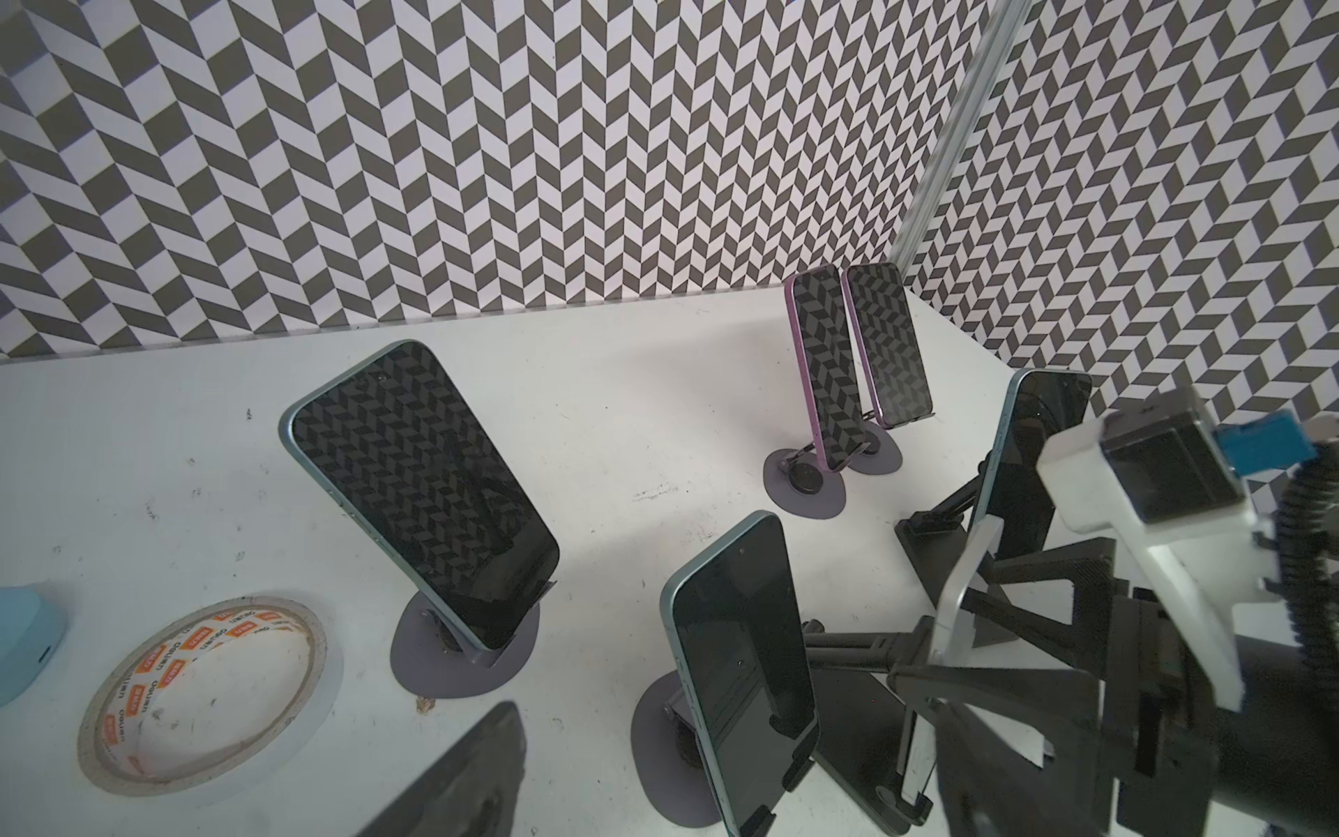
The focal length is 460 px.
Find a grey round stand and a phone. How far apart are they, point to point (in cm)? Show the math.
Grey round stand: pixel (676, 786), depth ≈ 26.8 cm
Phone: pixel (388, 437), depth ≈ 20.6 cm
Gap in the image plane ≈ 22.1 cm
Depth gap = 26.8 - 20.6 = 6.2 cm
Total distance = √(gap in the image plane² + depth gap²) = √(22.1² + 6.2²) = 23.0 cm
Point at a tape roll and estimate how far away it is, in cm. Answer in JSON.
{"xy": [216, 702], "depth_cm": 25.2}
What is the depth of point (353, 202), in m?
0.43
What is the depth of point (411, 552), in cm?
21.3
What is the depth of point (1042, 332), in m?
0.71
